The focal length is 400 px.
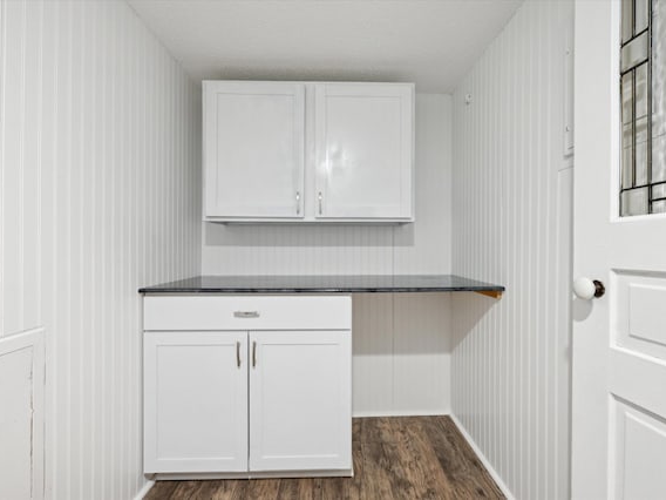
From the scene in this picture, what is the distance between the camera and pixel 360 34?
191 cm

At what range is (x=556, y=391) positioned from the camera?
55.1 inches

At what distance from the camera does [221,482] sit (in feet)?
6.26

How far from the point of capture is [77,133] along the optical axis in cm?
139

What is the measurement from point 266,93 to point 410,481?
215 centimetres

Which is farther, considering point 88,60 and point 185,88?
point 185,88

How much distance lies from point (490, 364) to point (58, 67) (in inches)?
85.1

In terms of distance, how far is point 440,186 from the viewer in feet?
8.87

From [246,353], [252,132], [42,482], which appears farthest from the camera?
[252,132]

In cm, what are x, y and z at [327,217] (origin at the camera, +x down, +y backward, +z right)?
(-19, -228, -3)

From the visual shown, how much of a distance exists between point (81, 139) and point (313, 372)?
1336mm

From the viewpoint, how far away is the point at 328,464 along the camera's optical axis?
6.17ft

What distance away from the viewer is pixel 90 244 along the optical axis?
57.7 inches

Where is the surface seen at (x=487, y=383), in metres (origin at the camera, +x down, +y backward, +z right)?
(0.69, -2.03, 0.80)

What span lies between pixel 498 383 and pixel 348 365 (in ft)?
2.38

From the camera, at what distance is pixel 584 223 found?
983mm

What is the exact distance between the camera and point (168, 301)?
186 cm

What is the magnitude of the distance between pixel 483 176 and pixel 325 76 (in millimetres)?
1102

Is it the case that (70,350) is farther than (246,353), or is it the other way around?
(246,353)

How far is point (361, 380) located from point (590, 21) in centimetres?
227

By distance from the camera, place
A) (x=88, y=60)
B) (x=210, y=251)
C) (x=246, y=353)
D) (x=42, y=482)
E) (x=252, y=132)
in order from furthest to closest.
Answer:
(x=210, y=251)
(x=252, y=132)
(x=246, y=353)
(x=88, y=60)
(x=42, y=482)

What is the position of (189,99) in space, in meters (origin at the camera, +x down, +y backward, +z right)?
(-0.92, -2.43, -0.87)
